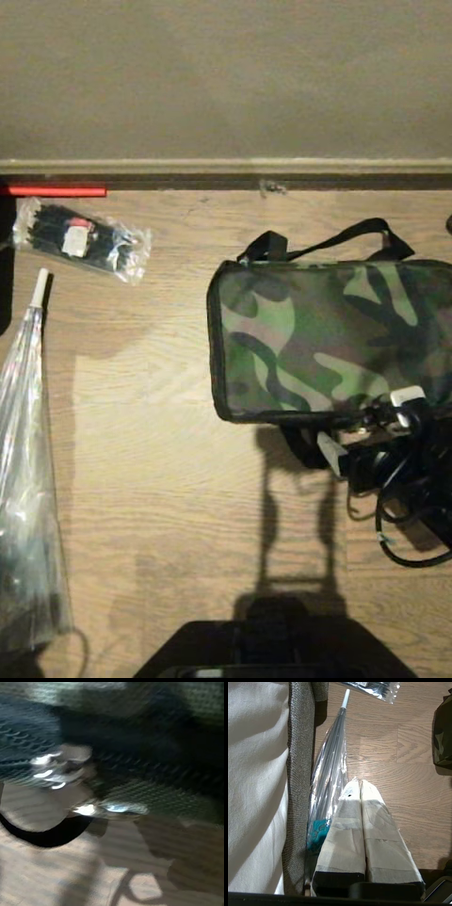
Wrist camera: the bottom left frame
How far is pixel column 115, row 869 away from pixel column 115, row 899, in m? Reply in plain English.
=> The segment joining pixel column 115, row 869 and pixel column 115, row 899 has a length of 0.028 m.
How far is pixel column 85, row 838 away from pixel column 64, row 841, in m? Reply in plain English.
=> The segment joining pixel column 85, row 838 and pixel column 64, row 841 has a length of 0.020 m.
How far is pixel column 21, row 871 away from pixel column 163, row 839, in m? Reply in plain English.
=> The segment joining pixel column 21, row 871 and pixel column 163, row 839 has a length of 0.135 m.
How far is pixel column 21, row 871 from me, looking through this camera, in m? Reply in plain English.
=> In camera coordinates, pixel column 21, row 871 has a depth of 0.264 m.
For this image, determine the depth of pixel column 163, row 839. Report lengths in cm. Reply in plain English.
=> From where the picture was taken, pixel column 163, row 839 is about 23.0 cm away.
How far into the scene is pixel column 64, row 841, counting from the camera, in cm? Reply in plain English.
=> Along the camera's viewing axis, pixel column 64, row 841 is 24.9 cm out.
